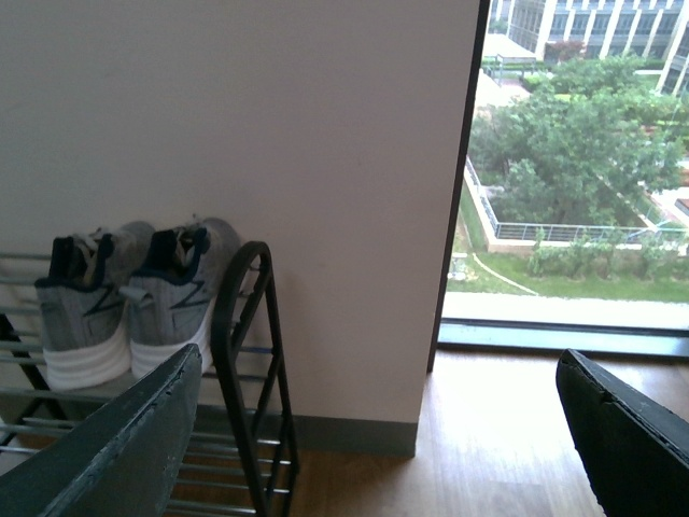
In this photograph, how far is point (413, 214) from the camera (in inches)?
20.82

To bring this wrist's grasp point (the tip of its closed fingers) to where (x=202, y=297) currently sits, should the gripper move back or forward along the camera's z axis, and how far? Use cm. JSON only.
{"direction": "forward", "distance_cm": 32.9}

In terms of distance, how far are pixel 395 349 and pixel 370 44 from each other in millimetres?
418

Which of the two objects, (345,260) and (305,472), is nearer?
(345,260)

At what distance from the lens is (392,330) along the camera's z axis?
0.629m

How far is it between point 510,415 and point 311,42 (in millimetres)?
855

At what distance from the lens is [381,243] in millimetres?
552

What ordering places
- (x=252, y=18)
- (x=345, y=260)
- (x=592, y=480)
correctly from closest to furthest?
1. (x=592, y=480)
2. (x=252, y=18)
3. (x=345, y=260)

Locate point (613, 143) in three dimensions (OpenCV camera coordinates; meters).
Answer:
(0.523, -0.233, 0.828)

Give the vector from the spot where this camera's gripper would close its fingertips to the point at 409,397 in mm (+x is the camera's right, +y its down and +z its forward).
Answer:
(99, 200, 608)

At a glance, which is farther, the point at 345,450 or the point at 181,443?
the point at 345,450

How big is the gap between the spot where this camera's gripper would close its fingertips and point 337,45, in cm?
40.7

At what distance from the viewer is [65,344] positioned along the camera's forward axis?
411 millimetres

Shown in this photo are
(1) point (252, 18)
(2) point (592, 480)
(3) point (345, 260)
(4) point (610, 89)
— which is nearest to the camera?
(2) point (592, 480)

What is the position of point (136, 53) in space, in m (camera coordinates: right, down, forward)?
(-0.214, -0.215, 0.435)

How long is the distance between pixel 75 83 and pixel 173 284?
0.250 meters

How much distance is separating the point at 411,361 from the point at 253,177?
36.7 centimetres

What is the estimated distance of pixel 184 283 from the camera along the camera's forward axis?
41.3cm

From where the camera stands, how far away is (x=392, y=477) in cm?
82.4

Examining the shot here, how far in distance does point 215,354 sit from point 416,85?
1.093 feet

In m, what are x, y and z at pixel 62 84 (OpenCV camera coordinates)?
(-0.301, -0.191, 0.453)

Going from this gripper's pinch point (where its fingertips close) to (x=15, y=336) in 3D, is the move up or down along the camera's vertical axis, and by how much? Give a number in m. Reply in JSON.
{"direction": "down", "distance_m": 0.074}

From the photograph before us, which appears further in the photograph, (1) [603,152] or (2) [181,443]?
(1) [603,152]

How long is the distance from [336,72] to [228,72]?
112mm

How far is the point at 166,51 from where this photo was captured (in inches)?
17.05

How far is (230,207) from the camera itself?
1.695 feet

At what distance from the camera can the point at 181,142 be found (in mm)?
481
